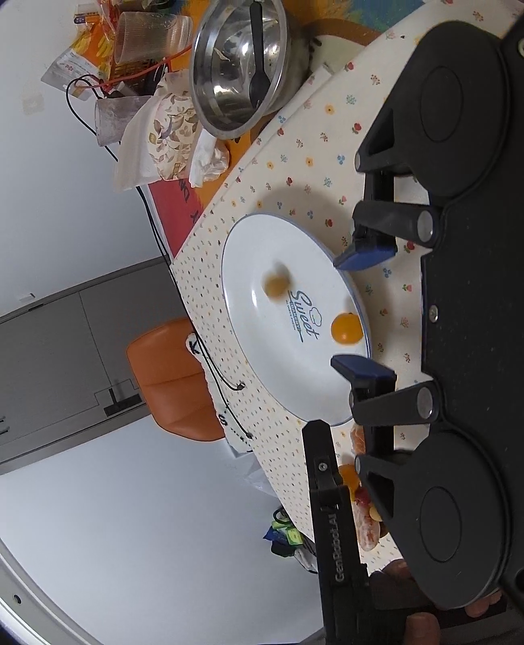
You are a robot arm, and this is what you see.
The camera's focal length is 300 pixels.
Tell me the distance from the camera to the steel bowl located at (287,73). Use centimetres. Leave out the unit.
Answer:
15.6
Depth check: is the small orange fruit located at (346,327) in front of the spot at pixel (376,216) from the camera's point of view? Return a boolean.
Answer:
false
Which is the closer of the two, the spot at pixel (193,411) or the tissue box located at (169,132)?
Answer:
tissue box located at (169,132)
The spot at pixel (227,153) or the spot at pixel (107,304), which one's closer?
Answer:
spot at pixel (227,153)
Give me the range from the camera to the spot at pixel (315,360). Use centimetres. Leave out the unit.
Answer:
30.2
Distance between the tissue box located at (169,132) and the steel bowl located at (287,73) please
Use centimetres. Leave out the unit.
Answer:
19.6
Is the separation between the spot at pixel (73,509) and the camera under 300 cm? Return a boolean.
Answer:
true
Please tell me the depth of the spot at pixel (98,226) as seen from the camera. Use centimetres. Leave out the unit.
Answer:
112.4
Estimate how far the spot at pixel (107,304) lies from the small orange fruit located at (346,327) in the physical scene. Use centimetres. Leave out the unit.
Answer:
176.1
